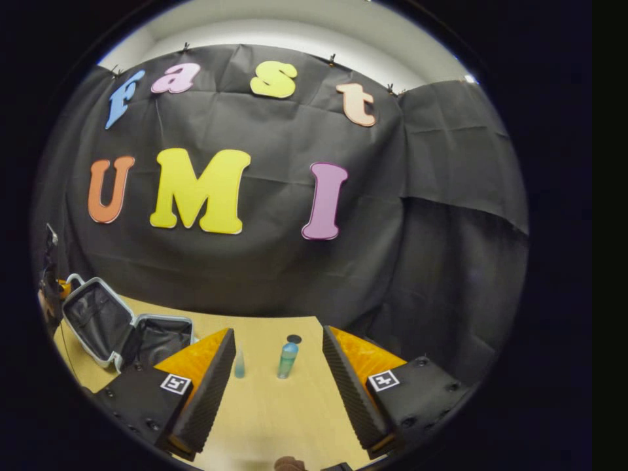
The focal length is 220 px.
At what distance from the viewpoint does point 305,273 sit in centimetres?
82.3

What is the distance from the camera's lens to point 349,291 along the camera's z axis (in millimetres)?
929

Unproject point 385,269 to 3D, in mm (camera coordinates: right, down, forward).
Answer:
(369, 193, 997)

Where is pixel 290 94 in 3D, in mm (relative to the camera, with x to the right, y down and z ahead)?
(-69, -683, 684)

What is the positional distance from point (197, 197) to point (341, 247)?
1.996 ft

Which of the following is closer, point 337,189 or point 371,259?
point 337,189

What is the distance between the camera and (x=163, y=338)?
1.471 ft

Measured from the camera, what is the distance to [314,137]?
73.9cm

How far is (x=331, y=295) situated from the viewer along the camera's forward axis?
898 millimetres

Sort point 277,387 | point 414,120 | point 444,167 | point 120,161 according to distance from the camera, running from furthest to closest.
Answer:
point 414,120 → point 444,167 → point 120,161 → point 277,387

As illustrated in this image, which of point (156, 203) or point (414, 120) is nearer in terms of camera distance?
point (156, 203)

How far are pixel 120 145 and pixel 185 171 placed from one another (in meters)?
0.42

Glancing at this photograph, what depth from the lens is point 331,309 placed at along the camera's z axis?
0.91m

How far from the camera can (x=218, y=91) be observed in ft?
1.91

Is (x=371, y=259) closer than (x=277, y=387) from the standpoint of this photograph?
No

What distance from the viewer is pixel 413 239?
946 millimetres

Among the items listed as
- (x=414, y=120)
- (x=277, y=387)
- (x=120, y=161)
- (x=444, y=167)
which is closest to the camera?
(x=277, y=387)

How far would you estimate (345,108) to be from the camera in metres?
0.77

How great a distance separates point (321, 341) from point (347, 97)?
1200 millimetres

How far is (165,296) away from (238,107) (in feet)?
3.02

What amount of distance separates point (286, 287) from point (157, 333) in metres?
0.54

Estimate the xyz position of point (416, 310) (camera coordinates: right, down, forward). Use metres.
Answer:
(0.521, 0.406, 0.870)

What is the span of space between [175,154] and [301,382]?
3.163 ft
